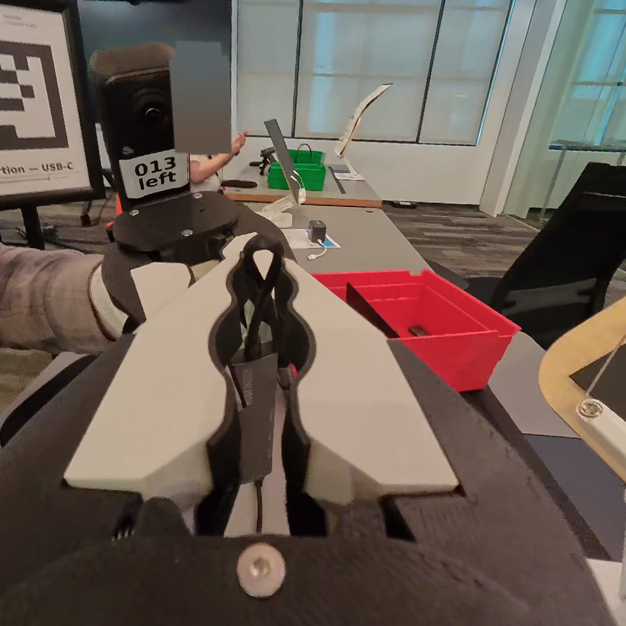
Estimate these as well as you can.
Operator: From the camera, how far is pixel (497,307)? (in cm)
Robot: 125.1
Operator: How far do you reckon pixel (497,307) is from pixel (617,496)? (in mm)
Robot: 860
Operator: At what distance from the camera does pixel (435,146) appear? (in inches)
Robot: 195.5
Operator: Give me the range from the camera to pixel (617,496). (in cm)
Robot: 44.7
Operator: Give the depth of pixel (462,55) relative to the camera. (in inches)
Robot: 181.0
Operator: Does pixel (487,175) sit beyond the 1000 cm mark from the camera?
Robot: no
